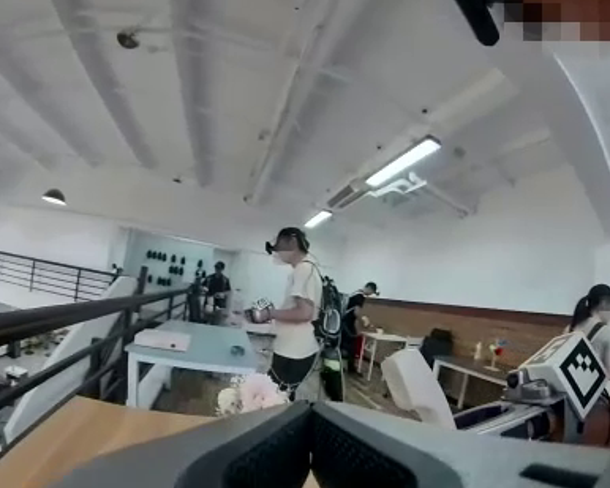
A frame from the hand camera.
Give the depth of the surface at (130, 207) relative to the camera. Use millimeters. Roughly 5194mm
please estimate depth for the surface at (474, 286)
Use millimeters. Roughly 2791mm
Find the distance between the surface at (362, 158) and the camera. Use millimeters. Roughly 3623mm
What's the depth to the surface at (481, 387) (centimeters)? Roughly 229.1cm
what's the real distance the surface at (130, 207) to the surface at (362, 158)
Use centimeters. Roughly 540.3cm
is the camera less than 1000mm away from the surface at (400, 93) No
